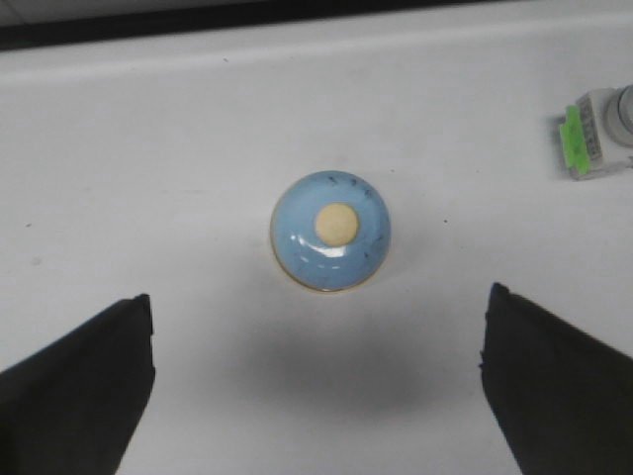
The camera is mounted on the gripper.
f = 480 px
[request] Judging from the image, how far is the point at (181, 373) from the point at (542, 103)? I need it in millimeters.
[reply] 243mm
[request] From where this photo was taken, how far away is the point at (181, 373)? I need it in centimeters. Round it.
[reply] 24cm
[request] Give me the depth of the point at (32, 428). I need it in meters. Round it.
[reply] 0.06m
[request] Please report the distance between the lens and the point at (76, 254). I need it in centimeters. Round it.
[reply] 25cm
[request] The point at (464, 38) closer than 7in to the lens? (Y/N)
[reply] N
